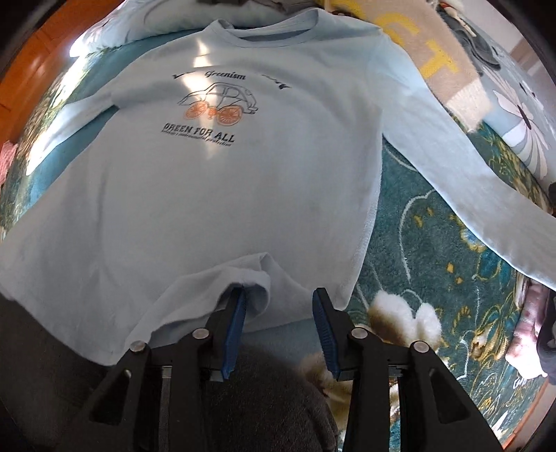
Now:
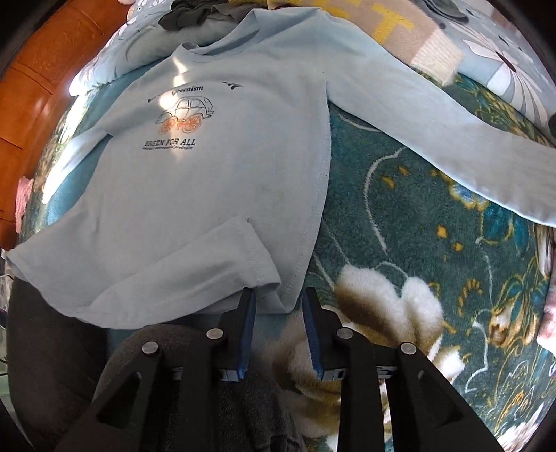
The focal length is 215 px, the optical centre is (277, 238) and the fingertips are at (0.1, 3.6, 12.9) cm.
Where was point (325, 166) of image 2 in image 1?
[374, 197]
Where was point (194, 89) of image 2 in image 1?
[234, 77]
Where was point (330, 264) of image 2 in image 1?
[368, 289]
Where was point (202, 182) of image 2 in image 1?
[240, 187]
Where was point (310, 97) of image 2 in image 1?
[365, 122]
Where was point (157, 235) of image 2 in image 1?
[180, 237]
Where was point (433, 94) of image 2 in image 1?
[460, 140]
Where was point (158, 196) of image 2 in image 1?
[182, 192]
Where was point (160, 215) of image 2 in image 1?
[185, 214]
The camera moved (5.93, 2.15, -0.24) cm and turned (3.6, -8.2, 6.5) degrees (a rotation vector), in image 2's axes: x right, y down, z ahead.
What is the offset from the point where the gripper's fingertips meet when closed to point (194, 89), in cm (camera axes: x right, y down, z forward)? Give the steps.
Match in image 1: (234, 77)
Lens distortion: too large to triangulate
Estimated depth ≈ 20.3 cm
Right of the camera ≈ -10.2 cm
Down from the camera ≈ -18.4 cm
From the fingertips = (right, down, depth) − fingertips = (-10.2, -18.4, 20.3) − (0.1, 3.6, 12.9) = (-10.3, -22.0, 7.4) cm
Between the fingers? no
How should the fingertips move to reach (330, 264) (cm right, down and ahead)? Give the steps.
Match in image 1: (368, 289)
Lens distortion: too large to triangulate
Estimated depth ≈ 14.0 cm
Right of the camera = (x − centre x) × depth / focal length = (330 − 277) × 14.0 / 215 = 3.5 cm
Down from the camera = (y − centre y) × depth / focal length = (264 − 238) × 14.0 / 215 = 1.7 cm
From the fingertips = (right, down, depth) − fingertips = (3.5, 1.7, 14.0) − (0.1, 3.6, 12.9) = (3.4, -1.9, 1.1) cm
Between the fingers? no
